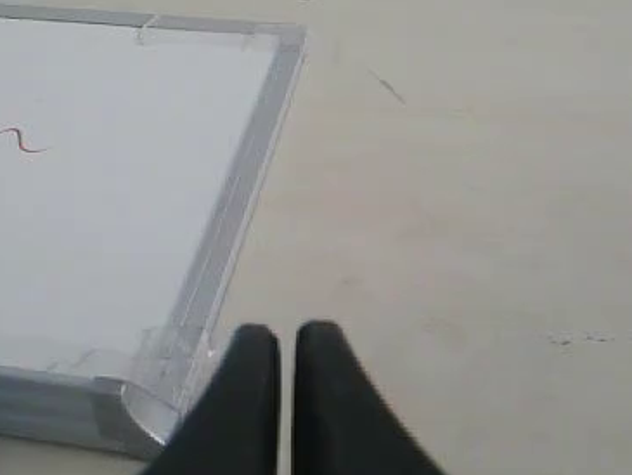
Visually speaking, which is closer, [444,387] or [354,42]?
[444,387]

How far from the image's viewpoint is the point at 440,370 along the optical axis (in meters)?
0.332

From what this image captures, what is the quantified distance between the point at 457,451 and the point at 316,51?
0.279m

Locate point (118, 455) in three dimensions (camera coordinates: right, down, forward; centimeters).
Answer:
(-6.9, 7.6, 30.7)

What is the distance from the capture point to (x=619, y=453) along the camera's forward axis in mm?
305

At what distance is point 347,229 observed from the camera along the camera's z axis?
390mm

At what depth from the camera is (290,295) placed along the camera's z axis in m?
0.360

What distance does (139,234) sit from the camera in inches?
15.27

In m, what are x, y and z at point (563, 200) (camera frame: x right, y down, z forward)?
(0.116, -0.018, 0.404)

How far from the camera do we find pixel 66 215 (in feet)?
1.307

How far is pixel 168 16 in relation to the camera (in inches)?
21.22

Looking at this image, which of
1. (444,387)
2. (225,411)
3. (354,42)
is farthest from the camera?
(354,42)

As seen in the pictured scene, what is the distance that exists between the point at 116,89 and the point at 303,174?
133 mm

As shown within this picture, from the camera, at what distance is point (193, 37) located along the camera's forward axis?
0.522 meters

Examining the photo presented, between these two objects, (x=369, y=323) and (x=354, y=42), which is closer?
(x=369, y=323)

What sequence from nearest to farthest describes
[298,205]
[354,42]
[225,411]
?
[225,411] → [298,205] → [354,42]

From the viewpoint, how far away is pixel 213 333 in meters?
0.346

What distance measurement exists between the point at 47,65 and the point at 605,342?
345 millimetres

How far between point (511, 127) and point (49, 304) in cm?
24.7

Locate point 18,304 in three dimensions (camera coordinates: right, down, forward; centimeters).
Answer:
(-12.4, 2.7, 35.7)

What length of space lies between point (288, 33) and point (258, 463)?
0.465 m

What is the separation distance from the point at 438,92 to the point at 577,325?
0.174 metres

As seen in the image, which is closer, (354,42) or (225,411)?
(225,411)
